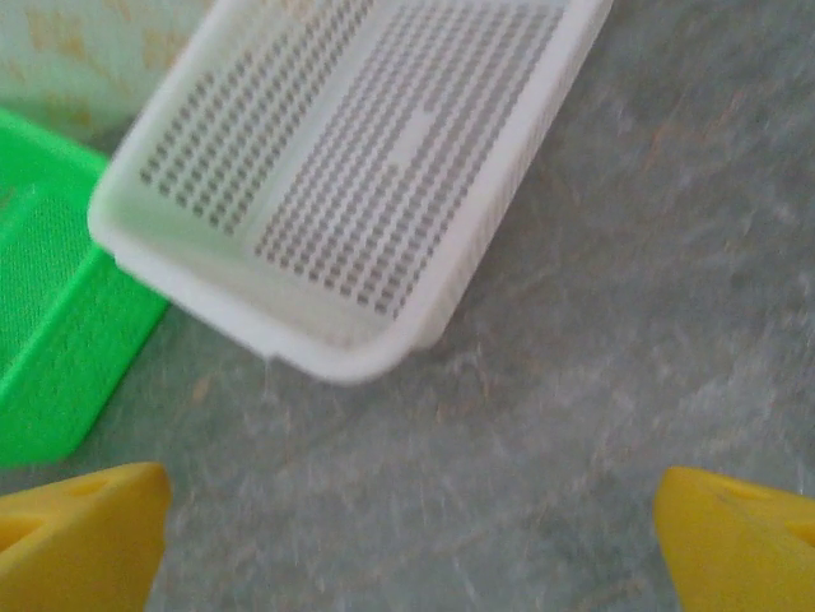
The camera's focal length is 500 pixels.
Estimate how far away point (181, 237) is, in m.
0.35
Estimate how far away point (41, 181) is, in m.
0.55
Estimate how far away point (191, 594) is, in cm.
31.7
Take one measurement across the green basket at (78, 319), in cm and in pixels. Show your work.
Actual size: about 22.5 cm
Edge pixels: (82, 148), (82, 439)
Size in the image = 439 - 148 = 291 px
